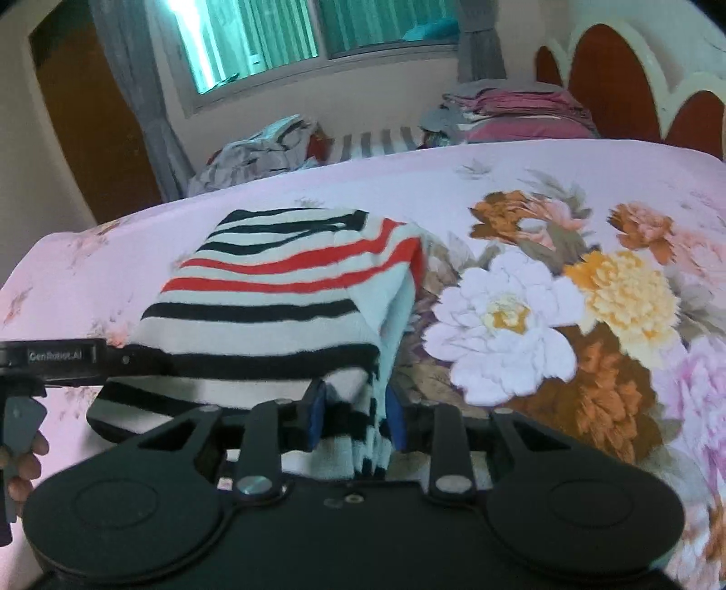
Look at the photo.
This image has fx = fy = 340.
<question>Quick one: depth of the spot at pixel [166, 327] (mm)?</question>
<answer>The camera is 220 mm from the spot at pixel [166, 327].</answer>
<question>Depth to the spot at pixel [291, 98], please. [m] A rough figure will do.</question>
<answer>Depth: 1.57 m.</answer>
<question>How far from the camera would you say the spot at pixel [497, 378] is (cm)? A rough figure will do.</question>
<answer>About 20 cm from the camera.</answer>
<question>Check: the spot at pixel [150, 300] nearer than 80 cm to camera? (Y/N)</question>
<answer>Y</answer>
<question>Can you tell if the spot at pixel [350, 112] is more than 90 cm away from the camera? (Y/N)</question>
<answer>Y</answer>
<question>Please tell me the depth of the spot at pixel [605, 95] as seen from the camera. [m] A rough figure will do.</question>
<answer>The spot at pixel [605, 95] sits about 0.80 m away.</answer>
